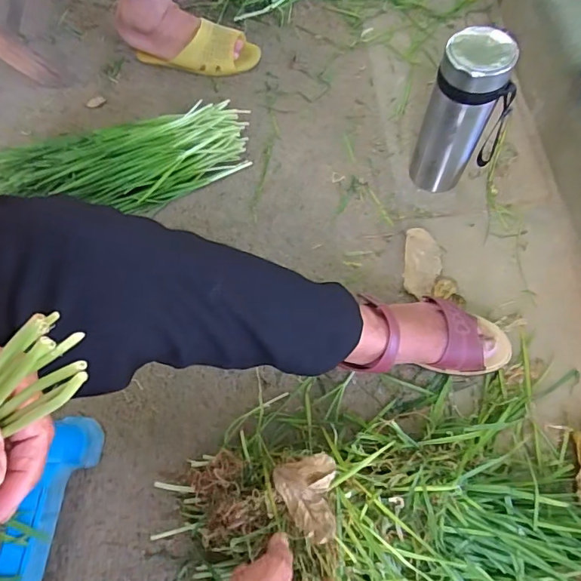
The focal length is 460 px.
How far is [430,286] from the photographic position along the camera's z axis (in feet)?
2.217

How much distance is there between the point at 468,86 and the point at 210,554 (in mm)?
642

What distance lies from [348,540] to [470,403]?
0.792 feet

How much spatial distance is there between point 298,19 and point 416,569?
0.960 meters

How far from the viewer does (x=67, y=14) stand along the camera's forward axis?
0.952 meters

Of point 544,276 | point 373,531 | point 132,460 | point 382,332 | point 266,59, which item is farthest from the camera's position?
point 266,59

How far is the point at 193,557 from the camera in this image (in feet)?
1.861

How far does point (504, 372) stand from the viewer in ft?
2.027

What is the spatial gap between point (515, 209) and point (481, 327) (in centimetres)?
24.1

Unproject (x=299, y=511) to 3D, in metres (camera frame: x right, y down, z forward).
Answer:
(0.009, 0.234, 0.488)

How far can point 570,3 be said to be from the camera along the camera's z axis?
2.295 feet

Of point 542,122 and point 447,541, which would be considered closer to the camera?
point 447,541

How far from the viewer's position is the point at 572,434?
22.86 inches

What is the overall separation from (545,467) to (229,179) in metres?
0.620

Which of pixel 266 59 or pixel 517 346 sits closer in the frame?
pixel 517 346

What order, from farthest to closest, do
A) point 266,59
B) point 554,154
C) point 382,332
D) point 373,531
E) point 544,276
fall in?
point 266,59, point 554,154, point 544,276, point 382,332, point 373,531

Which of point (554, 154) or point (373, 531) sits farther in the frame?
point (554, 154)

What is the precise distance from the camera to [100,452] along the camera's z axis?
624mm

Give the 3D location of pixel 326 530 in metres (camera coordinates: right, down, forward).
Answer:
(0.036, 0.243, 0.469)

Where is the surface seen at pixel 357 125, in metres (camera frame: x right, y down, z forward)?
(0.118, -0.291, 0.816)

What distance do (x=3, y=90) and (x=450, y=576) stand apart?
1.071 metres

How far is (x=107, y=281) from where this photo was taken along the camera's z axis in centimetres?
30.0

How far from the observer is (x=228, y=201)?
762mm
